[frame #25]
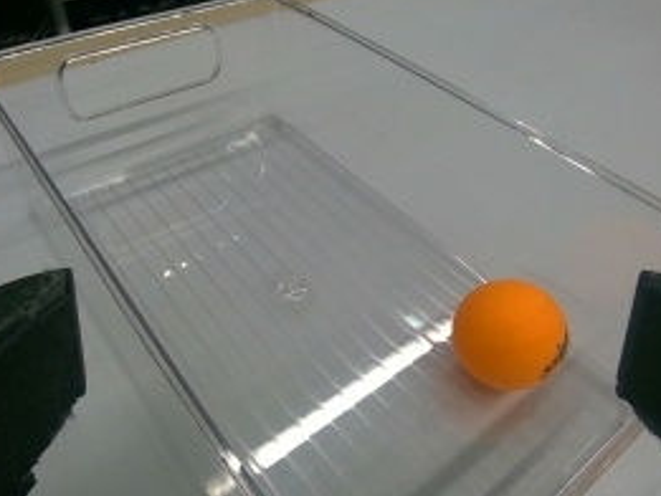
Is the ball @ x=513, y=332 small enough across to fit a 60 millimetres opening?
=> yes
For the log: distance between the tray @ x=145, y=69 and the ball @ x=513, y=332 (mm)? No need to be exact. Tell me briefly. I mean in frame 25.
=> It's about 322 millimetres.
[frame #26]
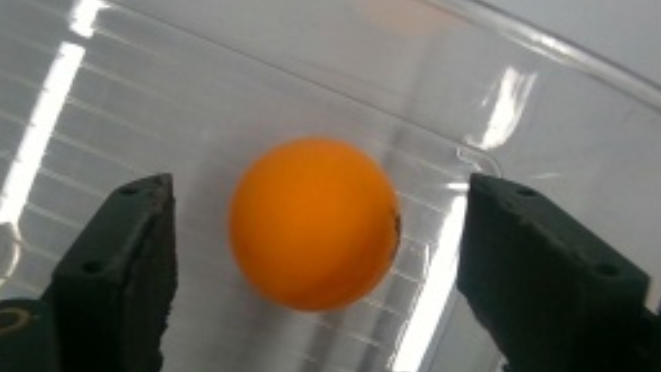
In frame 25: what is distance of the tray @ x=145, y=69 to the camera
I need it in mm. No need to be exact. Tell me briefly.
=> The camera is 397 millimetres from the tray @ x=145, y=69.
